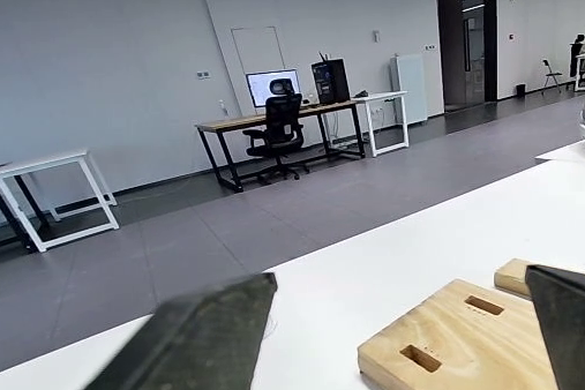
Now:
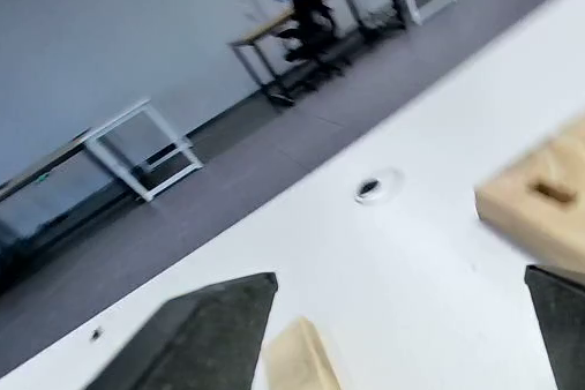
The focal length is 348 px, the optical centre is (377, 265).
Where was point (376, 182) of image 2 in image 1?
hidden
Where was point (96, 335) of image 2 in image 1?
out of view
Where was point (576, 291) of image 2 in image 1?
on the gripper
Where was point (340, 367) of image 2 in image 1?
out of view
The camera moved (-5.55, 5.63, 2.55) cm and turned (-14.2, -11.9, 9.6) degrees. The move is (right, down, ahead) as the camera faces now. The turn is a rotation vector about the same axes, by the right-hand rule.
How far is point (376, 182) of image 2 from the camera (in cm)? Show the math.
Match in image 1: hidden, so can't triangulate
Depth by eye ≈ 39.9 cm
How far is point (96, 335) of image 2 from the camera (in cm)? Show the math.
Match in image 1: out of view, so can't triangulate
Depth by eye ≈ 38.9 cm
